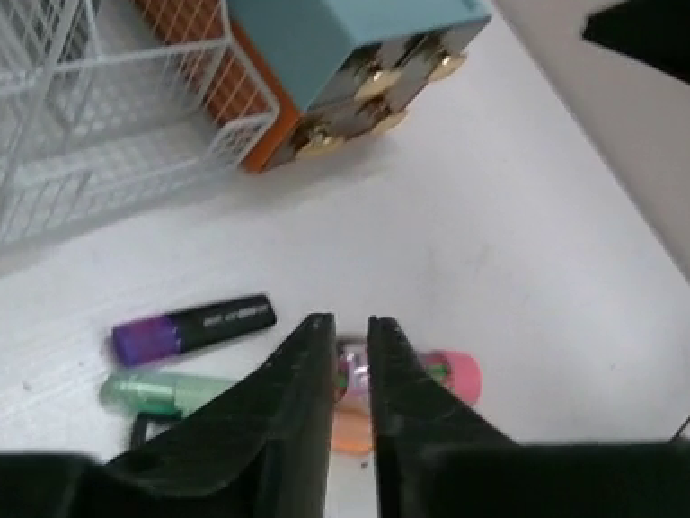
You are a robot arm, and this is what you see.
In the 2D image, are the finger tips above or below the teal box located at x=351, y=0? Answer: Below
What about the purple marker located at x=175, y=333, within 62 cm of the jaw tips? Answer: Yes
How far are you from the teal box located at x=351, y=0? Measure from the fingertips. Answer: 33.6 cm
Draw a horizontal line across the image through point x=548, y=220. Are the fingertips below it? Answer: Yes
